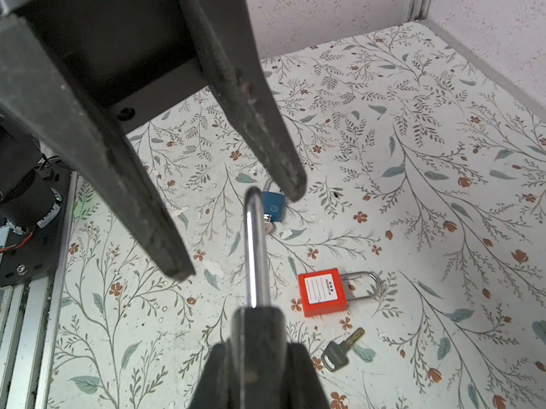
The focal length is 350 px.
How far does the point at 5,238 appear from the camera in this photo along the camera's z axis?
472 millimetres

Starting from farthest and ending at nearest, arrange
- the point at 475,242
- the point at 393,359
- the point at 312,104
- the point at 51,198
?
1. the point at 312,104
2. the point at 51,198
3. the point at 475,242
4. the point at 393,359

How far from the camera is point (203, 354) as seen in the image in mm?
378

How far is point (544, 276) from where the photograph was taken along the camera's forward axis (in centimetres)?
39.8

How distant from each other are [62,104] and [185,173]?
0.440m

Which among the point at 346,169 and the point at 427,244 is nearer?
the point at 427,244

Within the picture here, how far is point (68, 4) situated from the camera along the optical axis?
96mm

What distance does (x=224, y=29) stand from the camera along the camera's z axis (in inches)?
3.85

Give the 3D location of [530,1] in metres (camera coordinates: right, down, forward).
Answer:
(0.407, -0.303, 0.536)

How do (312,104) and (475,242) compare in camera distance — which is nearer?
(475,242)

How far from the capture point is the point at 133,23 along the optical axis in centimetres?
11.3

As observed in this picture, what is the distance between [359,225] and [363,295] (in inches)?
3.35

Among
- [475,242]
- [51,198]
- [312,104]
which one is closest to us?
[475,242]

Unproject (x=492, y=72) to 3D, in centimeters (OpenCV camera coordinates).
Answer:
(39.3, -22.5, 62.0)

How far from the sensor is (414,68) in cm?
62.6

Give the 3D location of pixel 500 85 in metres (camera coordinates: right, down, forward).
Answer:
(0.383, -0.191, 0.585)

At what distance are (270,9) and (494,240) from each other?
557mm

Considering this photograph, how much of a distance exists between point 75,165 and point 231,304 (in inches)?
13.04

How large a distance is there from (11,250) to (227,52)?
0.494 m

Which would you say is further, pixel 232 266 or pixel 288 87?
pixel 288 87

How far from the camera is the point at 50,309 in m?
0.417

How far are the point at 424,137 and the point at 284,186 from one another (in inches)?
19.06

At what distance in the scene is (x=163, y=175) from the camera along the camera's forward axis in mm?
525
